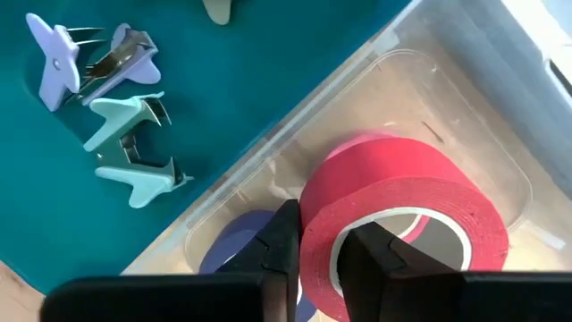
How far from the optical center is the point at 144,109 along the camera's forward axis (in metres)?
0.13

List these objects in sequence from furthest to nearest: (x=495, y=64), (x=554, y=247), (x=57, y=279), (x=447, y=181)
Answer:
(x=554, y=247), (x=495, y=64), (x=57, y=279), (x=447, y=181)

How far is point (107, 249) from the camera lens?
0.423 ft

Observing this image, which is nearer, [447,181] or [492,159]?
[447,181]

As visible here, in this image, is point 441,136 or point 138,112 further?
point 441,136

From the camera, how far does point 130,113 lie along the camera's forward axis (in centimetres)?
12.9

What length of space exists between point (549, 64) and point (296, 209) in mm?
134

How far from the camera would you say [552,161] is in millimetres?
146

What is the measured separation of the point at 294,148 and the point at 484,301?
124 mm

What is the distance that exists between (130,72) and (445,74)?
6.24 inches

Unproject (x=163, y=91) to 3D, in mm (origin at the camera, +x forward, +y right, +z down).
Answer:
(149, -67, -36)

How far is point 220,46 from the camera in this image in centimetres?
14.3

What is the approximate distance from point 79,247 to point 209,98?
8.8cm

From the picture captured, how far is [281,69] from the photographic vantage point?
0.473 feet

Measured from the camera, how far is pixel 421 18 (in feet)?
0.45

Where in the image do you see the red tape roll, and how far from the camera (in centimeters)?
(402,193), 7.7 centimeters

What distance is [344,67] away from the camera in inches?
5.68

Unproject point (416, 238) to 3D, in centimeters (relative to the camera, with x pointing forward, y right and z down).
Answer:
(9.7, 4.2, 2.6)

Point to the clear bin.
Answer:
[465,80]
